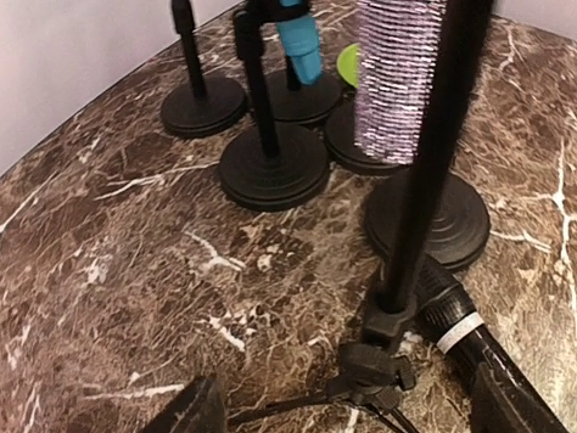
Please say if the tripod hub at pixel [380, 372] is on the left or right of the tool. Right
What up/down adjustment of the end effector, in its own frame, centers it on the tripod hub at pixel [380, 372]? Down 3.1 centimeters
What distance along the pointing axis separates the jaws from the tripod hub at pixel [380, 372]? 3.2 centimeters
